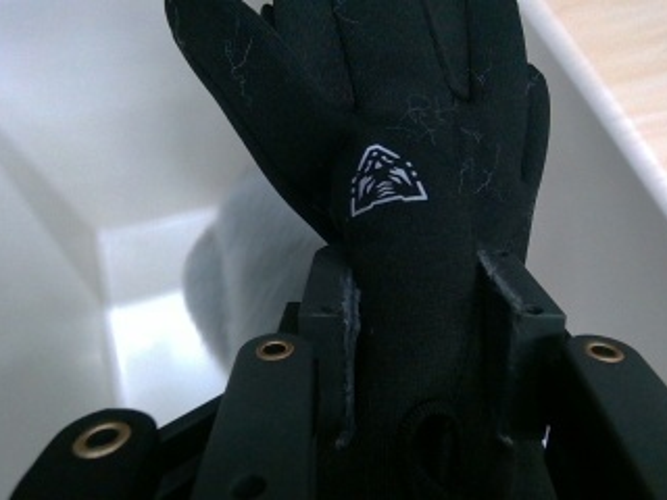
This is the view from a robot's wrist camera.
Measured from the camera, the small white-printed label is 4 in away.
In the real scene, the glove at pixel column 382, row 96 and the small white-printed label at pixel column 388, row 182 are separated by 1 in, point to point.
